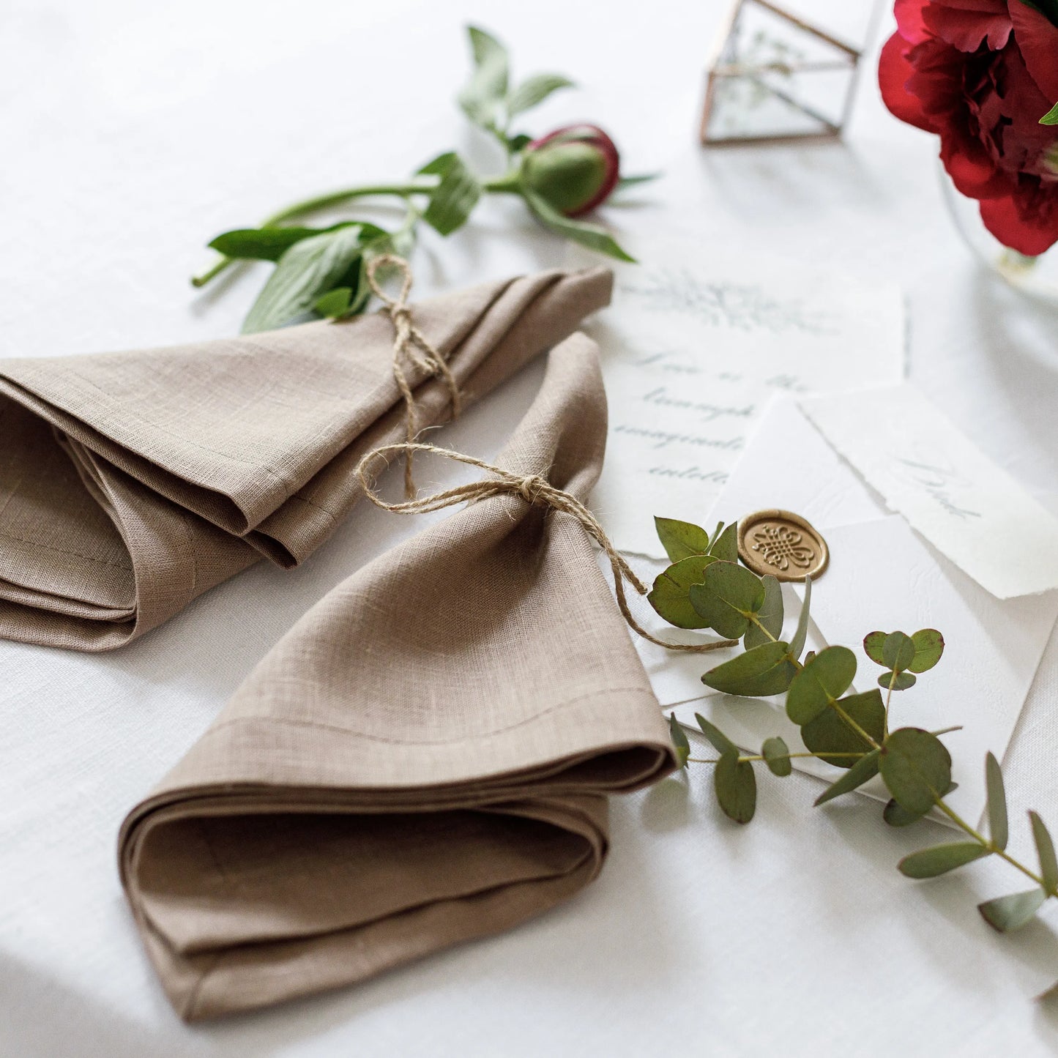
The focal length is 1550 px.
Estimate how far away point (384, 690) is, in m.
0.403
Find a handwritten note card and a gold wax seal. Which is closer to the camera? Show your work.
Handwritten note card: at (722, 370), depth ≈ 53.4 cm
Gold wax seal: at (782, 546), depth ≈ 46.6 cm
Comparison: 46.6 < 53.4
Closer to the camera: gold wax seal
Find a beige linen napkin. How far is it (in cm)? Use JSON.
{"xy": [409, 747], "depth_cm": 39.2}
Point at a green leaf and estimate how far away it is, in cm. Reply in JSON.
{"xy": [304, 277], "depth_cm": 52.2}
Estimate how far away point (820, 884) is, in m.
0.402
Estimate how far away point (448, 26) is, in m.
0.682
